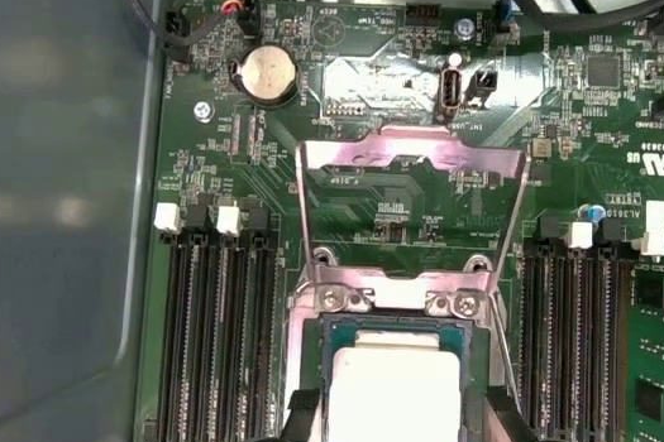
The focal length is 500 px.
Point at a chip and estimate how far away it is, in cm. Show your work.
Pixel: (646, 392)
Edge pixels: (648, 382), (648, 417)
Size in pixels = 417 - 382 = 35 px
Actual size ≈ 1.1 cm
Depth = focal length × actual size / size in pixels = 500 × 1.1 / 35 = 15.7 cm
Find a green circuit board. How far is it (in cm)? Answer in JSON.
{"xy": [571, 101], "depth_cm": 18.4}
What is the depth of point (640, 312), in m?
0.162
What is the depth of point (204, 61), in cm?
18.7
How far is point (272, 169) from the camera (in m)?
0.182
